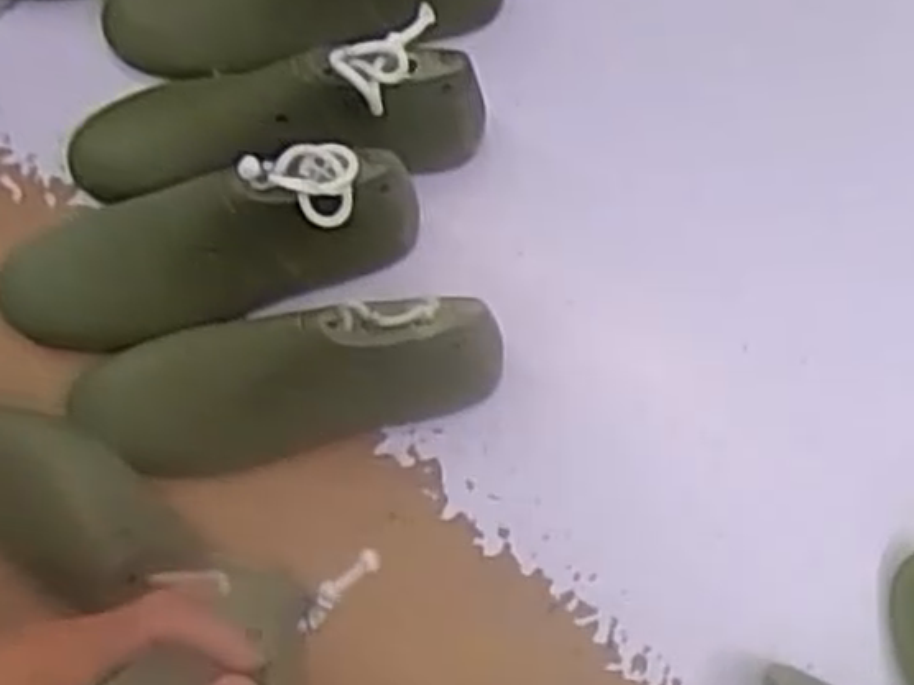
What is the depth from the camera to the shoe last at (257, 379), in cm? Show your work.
Opposite edges: (68, 418), (501, 334)
Actual span parallel to the image plane: about 24.4 cm
Span in pixels = sqrt((501 - 68)^2 + (418 - 334)^2) = 441 px
Focal length: about 1180 px
Distance from the camera = focal length * actual span / span in pixels = 1180 * 24.4 / 441 = 65.3 cm
